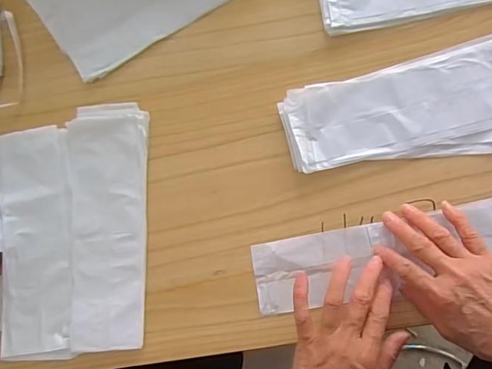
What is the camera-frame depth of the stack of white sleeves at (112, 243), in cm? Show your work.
Edge pixels: (106, 104), (106, 351)
Actual span across the line of sight ≈ 26.8 cm
Span in the image = 351 − 104 = 247 px
Focal length ≈ 440 px
Depth = focal length × actual span / span in the image = 440 × 26.8 / 247 = 47.7 cm
